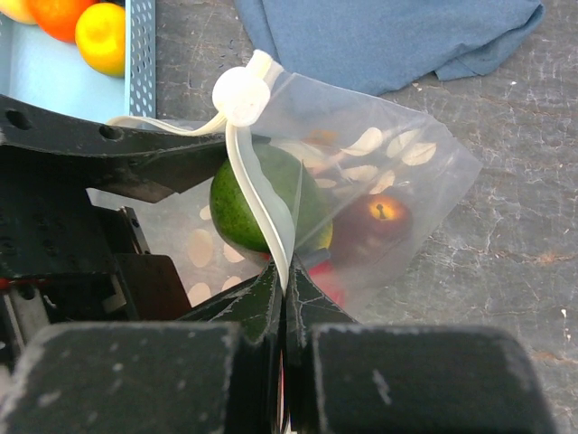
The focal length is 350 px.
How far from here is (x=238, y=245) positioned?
169 millimetres

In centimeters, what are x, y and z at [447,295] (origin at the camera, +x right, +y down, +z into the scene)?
(16.8, 8.1, 37.0)

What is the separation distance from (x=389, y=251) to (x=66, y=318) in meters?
0.316

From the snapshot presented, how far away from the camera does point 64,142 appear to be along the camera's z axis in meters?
0.124

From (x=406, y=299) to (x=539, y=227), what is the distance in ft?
0.535

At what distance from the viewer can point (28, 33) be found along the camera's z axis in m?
0.448

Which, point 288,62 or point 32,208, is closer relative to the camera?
point 32,208

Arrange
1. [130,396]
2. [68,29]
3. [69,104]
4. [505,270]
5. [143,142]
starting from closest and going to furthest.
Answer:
[130,396] < [143,142] < [505,270] < [68,29] < [69,104]

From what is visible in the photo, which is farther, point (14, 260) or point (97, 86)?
point (97, 86)

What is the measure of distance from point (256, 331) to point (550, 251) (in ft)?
1.348

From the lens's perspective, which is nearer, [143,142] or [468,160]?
[143,142]

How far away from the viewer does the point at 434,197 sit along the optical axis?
0.385 metres

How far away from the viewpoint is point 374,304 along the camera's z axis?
1.227 ft

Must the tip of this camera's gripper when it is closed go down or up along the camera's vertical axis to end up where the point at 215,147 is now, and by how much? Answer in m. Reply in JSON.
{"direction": "up", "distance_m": 0.050}

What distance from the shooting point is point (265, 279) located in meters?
0.113

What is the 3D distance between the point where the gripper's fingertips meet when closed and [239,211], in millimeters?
30

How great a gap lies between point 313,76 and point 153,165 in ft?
0.957

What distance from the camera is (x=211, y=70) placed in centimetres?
42.7

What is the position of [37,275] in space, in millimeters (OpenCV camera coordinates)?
(-77, 17, 107)

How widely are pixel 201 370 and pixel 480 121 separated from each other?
445 millimetres

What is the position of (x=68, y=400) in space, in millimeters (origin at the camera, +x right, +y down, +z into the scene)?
(-19, 16, 30)

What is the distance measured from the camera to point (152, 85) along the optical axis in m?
0.405

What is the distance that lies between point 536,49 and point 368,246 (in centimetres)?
30.2

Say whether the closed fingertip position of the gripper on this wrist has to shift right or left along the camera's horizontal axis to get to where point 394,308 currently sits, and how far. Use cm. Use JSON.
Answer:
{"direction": "right", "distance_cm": 11.3}

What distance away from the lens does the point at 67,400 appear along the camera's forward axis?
3.0 cm

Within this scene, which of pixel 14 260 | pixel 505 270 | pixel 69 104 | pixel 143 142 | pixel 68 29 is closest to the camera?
pixel 14 260

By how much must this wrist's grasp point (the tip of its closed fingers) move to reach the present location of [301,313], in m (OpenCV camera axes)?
(0.005, 0.006, -0.064)
